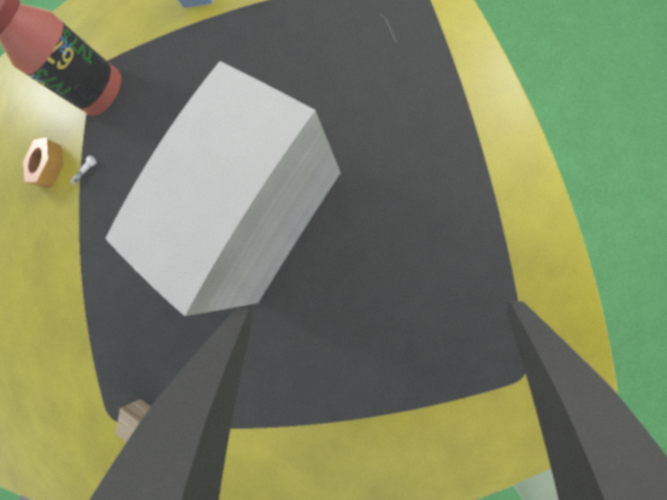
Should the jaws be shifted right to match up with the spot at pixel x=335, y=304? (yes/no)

No.

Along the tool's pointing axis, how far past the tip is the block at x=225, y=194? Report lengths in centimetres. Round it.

Roughly 2cm.

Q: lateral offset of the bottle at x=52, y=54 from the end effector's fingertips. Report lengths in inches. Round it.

Left by 9in.

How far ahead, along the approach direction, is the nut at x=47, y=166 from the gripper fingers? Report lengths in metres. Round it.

Roughly 0.11m.

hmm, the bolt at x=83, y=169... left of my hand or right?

Left.

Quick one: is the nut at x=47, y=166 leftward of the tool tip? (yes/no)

Yes.

